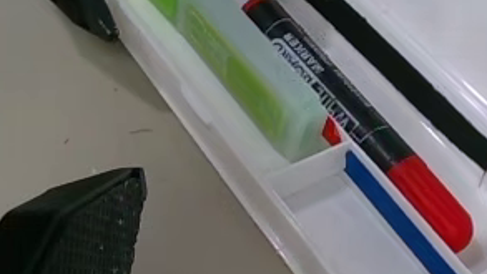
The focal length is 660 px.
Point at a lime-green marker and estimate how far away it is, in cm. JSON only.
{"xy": [283, 107], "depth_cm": 23.2}
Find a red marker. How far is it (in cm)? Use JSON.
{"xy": [368, 128], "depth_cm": 24.6}
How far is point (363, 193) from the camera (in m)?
0.236
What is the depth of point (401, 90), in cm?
27.3
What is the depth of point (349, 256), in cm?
21.7
